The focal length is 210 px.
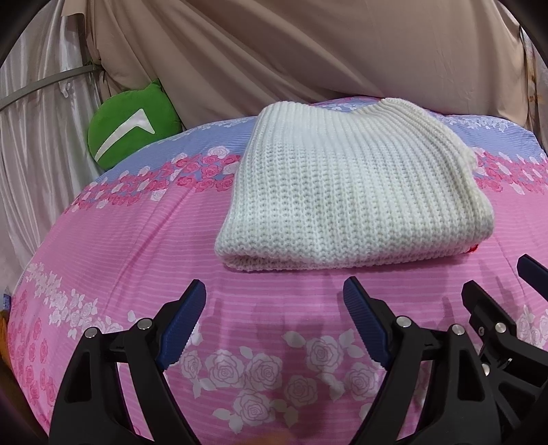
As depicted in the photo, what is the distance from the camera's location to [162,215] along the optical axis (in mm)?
233

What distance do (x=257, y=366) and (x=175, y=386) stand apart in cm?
6.1

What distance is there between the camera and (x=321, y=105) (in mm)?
402

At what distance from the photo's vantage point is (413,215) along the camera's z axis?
0.116m

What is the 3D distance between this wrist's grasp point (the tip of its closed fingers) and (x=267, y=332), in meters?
0.037

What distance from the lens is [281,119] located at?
18.8cm

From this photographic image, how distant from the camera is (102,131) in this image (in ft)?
1.553

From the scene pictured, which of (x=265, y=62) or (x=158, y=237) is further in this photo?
(x=265, y=62)

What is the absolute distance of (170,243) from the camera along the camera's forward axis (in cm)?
20.2

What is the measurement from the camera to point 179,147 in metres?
0.404

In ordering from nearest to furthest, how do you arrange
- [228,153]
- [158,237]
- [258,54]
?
[158,237]
[228,153]
[258,54]

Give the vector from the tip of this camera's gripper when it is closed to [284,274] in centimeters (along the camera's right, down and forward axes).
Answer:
(0.9, 0.4, 2.6)

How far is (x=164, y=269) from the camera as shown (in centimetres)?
17.7

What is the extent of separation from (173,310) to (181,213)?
18.2 centimetres

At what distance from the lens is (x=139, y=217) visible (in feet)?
0.828

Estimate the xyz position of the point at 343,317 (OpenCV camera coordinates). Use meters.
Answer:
(0.046, 0.062, 0.123)

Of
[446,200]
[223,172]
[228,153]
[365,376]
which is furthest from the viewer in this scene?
[228,153]

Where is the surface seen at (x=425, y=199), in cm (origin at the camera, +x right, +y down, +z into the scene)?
(10.6, -1.6, 11.7)

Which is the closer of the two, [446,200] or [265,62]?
[446,200]

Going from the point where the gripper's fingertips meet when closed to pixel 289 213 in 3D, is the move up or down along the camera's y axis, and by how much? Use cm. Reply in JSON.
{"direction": "up", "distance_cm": 4.2}

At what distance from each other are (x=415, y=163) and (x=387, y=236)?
69 millimetres

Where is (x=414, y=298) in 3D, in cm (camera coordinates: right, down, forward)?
(10.0, 5.3, 11.8)

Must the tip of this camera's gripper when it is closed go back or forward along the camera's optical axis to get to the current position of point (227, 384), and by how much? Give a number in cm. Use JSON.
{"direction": "back", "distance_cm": 2.9}

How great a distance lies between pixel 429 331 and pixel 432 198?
0.095 metres

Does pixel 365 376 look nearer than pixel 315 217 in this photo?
Yes

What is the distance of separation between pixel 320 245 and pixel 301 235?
0.045 ft

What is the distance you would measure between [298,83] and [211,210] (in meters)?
0.463
